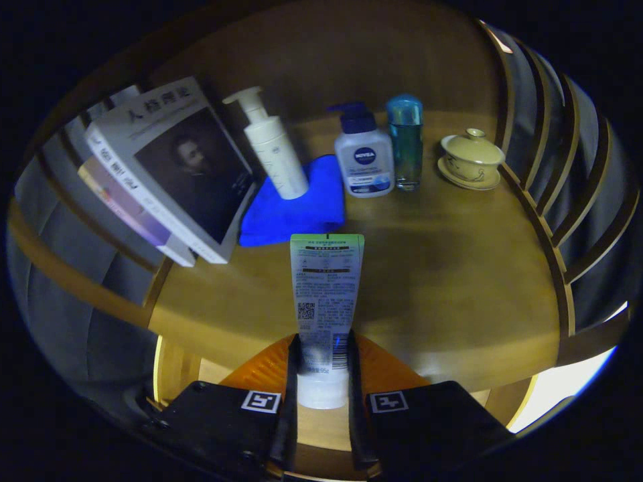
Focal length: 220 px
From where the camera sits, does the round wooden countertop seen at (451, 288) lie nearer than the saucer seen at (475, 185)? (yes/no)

yes

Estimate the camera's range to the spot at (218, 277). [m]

From the lens, the spot at (218, 277) is about 0.27 metres away.

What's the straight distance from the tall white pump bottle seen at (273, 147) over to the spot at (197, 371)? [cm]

Straight-line distance, the tall white pump bottle seen at (273, 147) to the spot at (197, 371): 33 centimetres.

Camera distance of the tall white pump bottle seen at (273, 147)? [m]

The distance between the lens and the tall white pump bottle seen at (273, 147) is 0.25 metres.

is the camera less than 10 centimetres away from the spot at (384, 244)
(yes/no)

no

